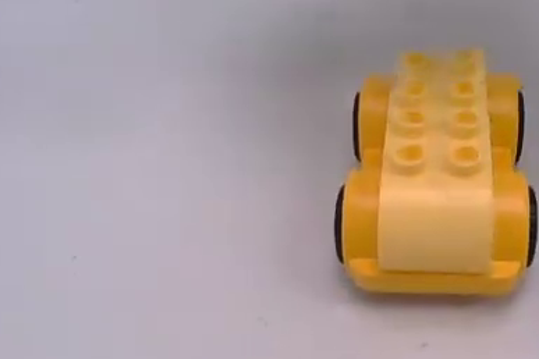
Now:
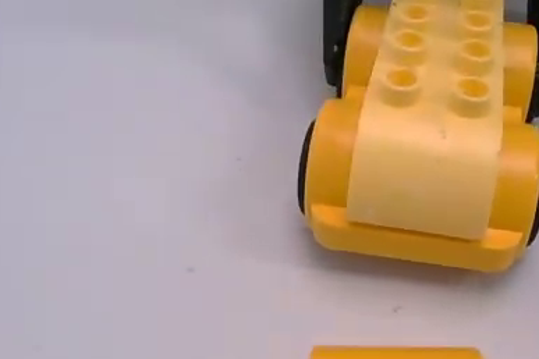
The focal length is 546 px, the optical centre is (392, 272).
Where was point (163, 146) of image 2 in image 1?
[224, 212]
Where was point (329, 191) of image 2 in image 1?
[362, 248]
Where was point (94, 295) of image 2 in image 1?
[188, 343]
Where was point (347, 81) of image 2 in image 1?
[363, 145]
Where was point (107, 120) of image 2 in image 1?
[176, 193]
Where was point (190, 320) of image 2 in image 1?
[263, 357]
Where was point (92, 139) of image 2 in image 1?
[167, 212]
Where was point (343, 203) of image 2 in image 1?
[375, 256]
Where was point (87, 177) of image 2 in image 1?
[167, 245]
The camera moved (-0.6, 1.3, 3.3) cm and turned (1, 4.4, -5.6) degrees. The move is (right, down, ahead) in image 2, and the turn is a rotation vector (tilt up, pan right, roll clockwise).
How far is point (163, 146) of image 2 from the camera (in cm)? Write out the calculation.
Match in image 1: (224, 212)
Lens distortion: small
Without the rotation = (224, 212) rotated by (-1, -4.4, 5.6) degrees = (184, 202)
Parallax in y = 202 - 146 = 56 px
Pixels from centre = 202 - 272 = -70 px
Depth = (focal length * move down - pixels from centre * move ahead) / parallax = (546 * 1.3 - (-70) * 3.3) / 56 = (709.8 - (-231)) / 56 = 940.8 / 56 = 16.8 cm
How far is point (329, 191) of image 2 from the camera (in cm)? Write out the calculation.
Match in image 1: (362, 248)
Lens distortion: small
Without the rotation = (362, 248) rotated by (-1, -4.4, 5.6) degrees = (322, 253)
Parallax in y = 253 - 191 = 62 px
Pixels from centre = 253 - 272 = -19 px
Depth = (focal length * move down - pixels from centre * move ahead) / parallax = (546 * 1.3 - (-19) * 3.3) / 62 = (709.8 - (-62.7)) / 62 = 772.5 / 62 = 12.5 cm
